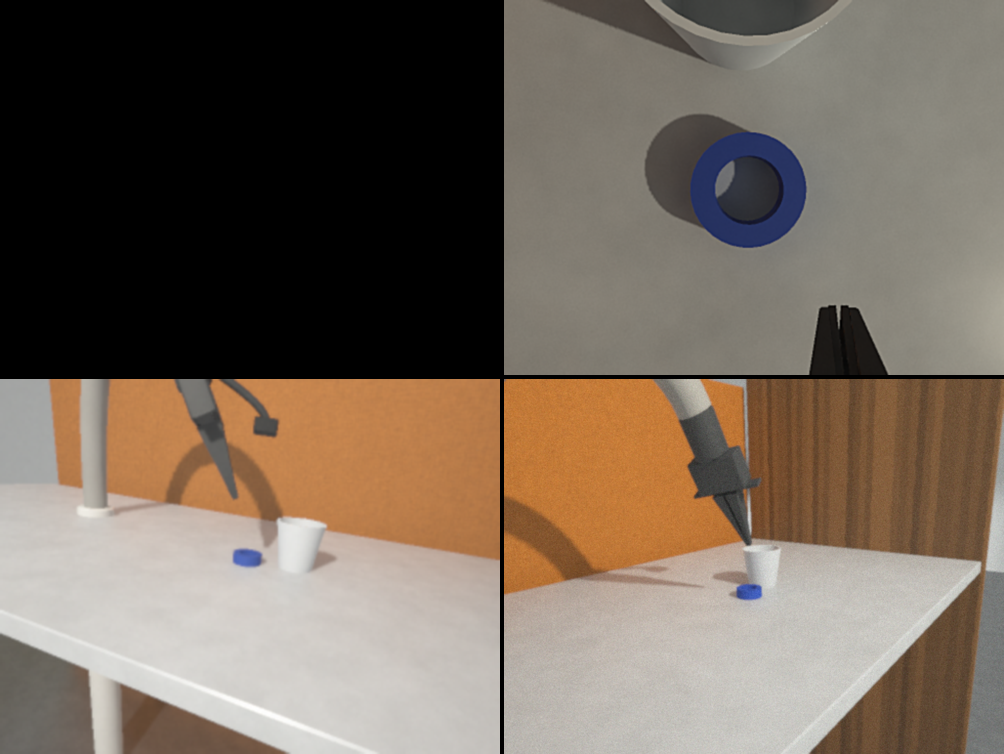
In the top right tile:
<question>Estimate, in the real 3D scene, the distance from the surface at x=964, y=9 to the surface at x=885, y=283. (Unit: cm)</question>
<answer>15</answer>
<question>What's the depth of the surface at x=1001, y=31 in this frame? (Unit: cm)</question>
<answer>23</answer>
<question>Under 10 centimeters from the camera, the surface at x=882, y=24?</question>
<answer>no</answer>
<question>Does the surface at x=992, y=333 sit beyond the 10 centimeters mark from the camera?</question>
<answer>yes</answer>
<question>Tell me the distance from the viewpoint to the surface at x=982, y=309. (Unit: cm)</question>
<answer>23</answer>
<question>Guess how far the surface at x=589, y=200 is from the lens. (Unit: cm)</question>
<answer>21</answer>
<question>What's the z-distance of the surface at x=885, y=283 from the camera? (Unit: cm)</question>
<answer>22</answer>
